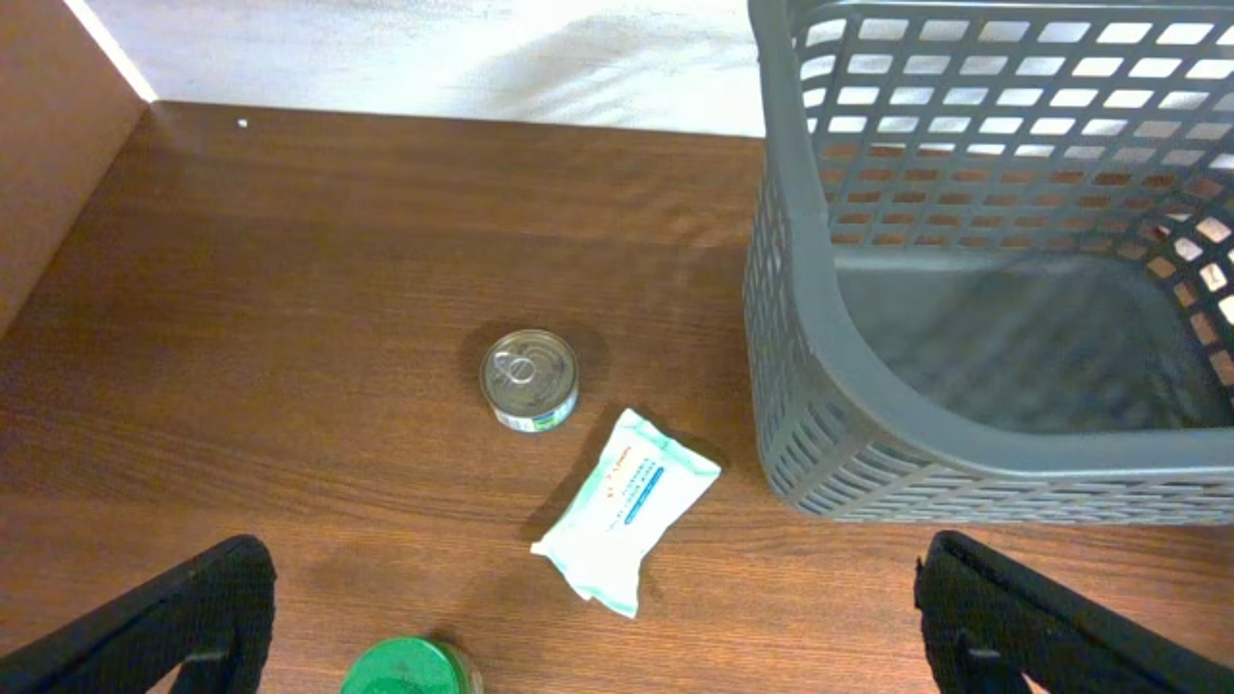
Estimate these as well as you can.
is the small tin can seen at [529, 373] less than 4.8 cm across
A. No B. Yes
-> A
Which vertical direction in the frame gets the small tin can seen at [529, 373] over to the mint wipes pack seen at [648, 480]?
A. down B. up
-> A
